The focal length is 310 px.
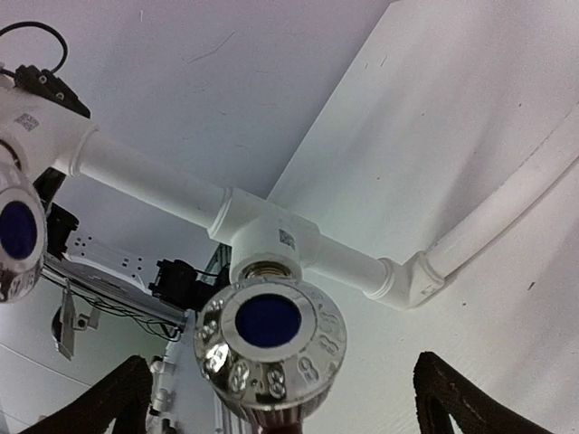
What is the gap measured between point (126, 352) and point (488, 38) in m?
1.806

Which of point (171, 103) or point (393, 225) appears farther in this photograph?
point (171, 103)

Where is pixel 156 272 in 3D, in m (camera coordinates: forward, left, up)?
(0.553, 0.241, -0.105)

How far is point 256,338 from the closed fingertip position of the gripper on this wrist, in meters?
0.016

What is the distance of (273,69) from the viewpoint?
2.041 ft

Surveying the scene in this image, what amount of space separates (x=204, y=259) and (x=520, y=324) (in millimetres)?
744

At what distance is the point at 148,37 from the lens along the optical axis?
0.551 m

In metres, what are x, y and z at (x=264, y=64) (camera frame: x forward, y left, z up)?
(0.615, 0.040, 0.329)

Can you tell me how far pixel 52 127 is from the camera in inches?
5.05

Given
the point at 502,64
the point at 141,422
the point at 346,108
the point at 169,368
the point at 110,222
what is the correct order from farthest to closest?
1. the point at 169,368
2. the point at 110,222
3. the point at 346,108
4. the point at 502,64
5. the point at 141,422

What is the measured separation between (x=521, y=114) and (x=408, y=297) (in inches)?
7.38

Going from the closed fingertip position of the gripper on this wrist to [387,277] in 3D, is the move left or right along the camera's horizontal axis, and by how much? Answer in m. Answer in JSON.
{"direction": "right", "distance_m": 0.072}

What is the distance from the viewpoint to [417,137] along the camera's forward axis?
0.330 meters

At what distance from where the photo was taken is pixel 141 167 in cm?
15.3

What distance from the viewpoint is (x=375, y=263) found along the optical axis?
8.24 inches

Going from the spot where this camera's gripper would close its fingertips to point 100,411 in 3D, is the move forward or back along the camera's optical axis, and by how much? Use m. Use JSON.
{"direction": "back", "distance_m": 0.037}

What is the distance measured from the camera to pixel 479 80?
0.265 meters

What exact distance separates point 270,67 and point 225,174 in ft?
0.864

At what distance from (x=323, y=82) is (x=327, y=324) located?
25.40 inches

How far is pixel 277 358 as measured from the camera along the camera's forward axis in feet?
0.313

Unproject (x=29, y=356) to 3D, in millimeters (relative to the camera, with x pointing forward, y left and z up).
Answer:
(1286, 1497, -822)

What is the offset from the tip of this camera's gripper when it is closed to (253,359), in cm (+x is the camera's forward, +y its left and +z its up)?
(0.1, 1.2, 0.5)

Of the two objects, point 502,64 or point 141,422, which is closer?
point 141,422

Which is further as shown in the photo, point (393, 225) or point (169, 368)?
point (169, 368)

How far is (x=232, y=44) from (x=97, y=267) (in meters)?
0.534

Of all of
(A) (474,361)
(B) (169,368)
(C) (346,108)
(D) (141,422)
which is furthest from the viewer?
(B) (169,368)

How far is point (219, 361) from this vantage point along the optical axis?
98 millimetres
